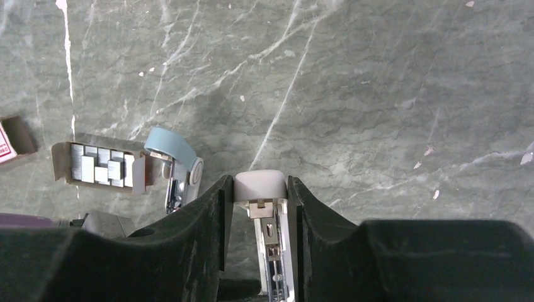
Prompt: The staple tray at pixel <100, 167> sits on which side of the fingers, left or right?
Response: left

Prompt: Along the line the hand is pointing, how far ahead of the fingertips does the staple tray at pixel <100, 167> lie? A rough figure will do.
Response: around 7 centimeters

